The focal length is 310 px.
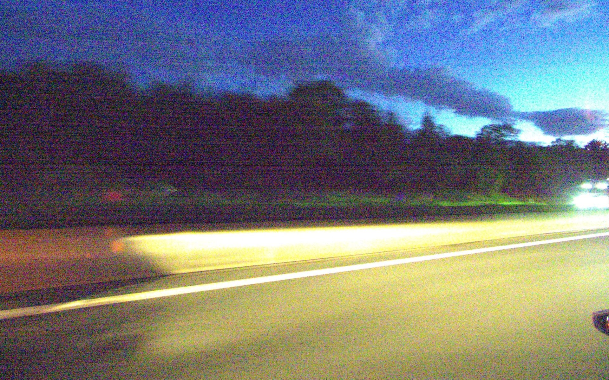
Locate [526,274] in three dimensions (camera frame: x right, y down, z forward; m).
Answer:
(4.20, 1.51, 5.99)

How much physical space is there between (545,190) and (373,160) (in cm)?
4699

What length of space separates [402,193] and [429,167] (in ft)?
21.6

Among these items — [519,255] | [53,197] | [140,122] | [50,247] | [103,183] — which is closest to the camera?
[50,247]

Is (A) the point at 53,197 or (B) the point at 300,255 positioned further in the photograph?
(A) the point at 53,197

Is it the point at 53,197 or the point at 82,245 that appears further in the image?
the point at 53,197

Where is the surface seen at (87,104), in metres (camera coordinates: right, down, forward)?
(-19.37, -7.45, 27.59)

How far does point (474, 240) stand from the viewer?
1018 cm

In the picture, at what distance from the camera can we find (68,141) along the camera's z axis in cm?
2276

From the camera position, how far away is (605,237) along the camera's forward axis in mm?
11302

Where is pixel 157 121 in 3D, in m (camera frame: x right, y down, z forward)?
(-13.51, -6.18, 28.29)

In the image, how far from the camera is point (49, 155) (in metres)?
22.4

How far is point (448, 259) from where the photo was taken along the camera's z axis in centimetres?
718

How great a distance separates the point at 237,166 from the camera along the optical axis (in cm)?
3048

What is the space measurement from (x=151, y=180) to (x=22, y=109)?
956 cm

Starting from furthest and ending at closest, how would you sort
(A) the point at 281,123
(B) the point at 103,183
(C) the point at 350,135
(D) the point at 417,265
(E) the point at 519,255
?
(C) the point at 350,135, (A) the point at 281,123, (B) the point at 103,183, (E) the point at 519,255, (D) the point at 417,265

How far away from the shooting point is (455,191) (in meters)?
47.7

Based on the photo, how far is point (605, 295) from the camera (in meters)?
4.78

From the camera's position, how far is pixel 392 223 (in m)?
8.60

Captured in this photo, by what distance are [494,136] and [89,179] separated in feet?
248

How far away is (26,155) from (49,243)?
23642 millimetres

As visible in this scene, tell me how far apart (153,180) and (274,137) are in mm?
12308

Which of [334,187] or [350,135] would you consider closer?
[334,187]
